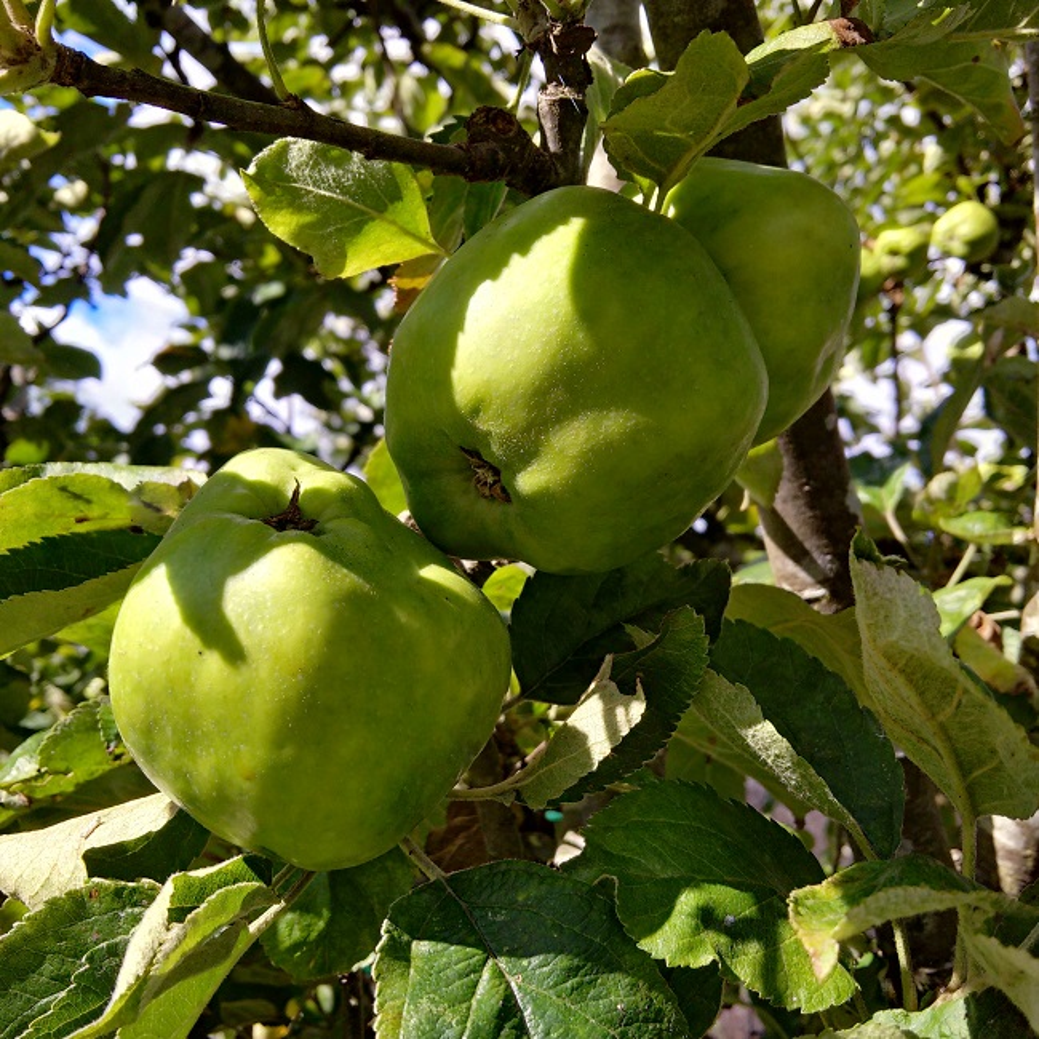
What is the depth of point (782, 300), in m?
0.29
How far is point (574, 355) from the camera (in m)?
0.23
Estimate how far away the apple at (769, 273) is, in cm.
33.0
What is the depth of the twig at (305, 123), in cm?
32.3
